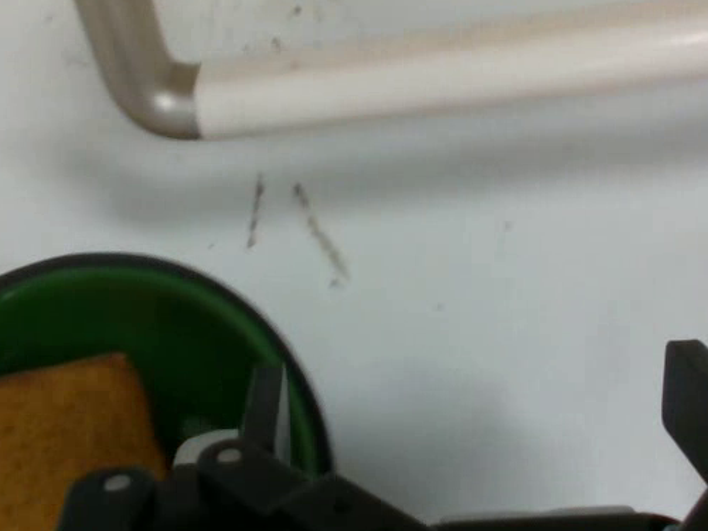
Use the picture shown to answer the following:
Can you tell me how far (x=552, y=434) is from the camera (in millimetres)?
273

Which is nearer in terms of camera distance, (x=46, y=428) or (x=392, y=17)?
(x=46, y=428)

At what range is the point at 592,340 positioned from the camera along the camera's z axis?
0.918ft

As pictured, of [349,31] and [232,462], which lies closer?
[232,462]

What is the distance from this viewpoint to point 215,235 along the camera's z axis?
0.305 meters

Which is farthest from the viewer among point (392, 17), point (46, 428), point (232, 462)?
point (392, 17)

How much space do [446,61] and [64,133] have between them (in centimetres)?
17.3

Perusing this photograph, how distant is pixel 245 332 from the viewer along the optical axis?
9.79 inches

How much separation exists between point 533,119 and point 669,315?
3.19 inches

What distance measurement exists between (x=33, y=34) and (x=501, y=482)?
24.3 cm

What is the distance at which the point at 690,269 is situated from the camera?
283mm

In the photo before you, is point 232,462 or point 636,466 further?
point 636,466

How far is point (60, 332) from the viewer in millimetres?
261

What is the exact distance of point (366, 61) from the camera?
0.212 m

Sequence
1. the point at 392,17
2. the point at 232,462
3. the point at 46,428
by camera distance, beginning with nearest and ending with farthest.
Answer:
the point at 232,462, the point at 46,428, the point at 392,17

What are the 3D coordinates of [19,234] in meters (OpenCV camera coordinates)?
(-0.123, -0.011, 0.314)

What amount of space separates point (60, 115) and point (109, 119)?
0.020 m

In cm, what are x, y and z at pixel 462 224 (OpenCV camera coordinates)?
(3.7, -1.4, 29.5)

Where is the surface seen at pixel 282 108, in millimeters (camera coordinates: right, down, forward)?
(-18, -40, 216)

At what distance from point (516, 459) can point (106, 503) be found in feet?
0.583

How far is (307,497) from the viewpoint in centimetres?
11.6

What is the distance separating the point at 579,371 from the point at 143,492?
18.6 centimetres

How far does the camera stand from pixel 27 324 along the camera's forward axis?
261 mm
